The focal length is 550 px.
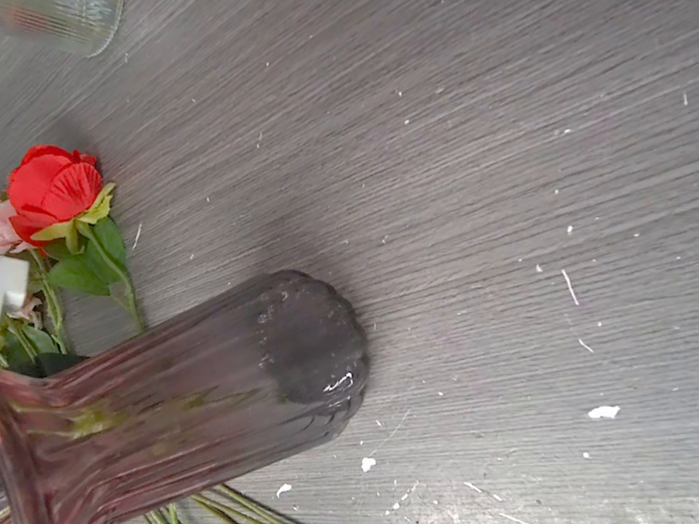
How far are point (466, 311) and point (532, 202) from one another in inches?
2.38

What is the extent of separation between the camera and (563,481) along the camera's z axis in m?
0.275

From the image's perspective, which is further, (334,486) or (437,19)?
(334,486)

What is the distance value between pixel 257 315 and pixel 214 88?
0.170 metres

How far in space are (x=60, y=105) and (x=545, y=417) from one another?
43.4cm

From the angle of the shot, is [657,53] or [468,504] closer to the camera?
[657,53]

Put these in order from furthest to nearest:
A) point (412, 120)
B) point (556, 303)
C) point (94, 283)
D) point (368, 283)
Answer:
point (94, 283)
point (368, 283)
point (412, 120)
point (556, 303)

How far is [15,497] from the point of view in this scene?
140mm

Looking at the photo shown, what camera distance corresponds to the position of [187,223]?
15.38 inches

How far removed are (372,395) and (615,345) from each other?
0.438ft

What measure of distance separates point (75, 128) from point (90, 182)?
0.190 feet

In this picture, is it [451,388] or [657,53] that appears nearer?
[657,53]

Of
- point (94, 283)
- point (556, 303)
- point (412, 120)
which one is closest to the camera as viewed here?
point (556, 303)

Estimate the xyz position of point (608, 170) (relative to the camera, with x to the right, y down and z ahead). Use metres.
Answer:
(0.111, -0.036, 0.255)

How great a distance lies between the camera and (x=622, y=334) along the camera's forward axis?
25.7cm

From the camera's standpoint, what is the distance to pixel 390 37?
0.988 ft

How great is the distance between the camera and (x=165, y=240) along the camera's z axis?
0.405 meters

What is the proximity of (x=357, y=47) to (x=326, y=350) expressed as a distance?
15.6 cm

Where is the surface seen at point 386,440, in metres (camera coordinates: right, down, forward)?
(0.021, 0.102, 0.324)

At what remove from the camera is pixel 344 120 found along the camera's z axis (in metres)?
0.319

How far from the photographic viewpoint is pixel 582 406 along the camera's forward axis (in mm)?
268

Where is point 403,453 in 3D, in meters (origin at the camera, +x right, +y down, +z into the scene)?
(0.030, 0.107, 0.319)

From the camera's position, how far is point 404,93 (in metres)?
0.300
